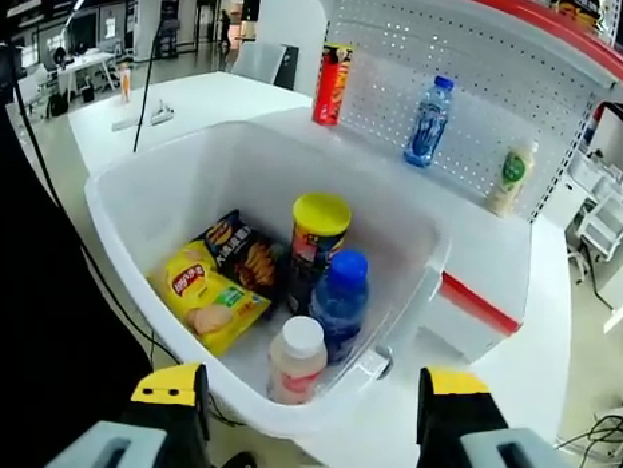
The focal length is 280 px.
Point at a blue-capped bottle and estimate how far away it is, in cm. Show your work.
Location: (338, 300)
Edge pixels: (312, 299), (364, 312)
Apparent size = √((364 − 312)² + (312 − 299)²) = 54 px
Physical size ≈ 6.0 cm
Depth = focal length × physical size ÷ apparent size = 280 × 6.0 ÷ 54 = 31.1 cm
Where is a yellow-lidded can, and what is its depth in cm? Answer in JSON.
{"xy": [320, 240], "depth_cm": 32.7}
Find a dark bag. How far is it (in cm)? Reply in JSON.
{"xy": [243, 254], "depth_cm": 47.1}
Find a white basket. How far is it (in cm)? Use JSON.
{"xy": [142, 206], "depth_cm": 38.3}
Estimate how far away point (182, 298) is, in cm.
38.6
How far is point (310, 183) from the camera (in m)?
0.430
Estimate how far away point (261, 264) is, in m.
0.461
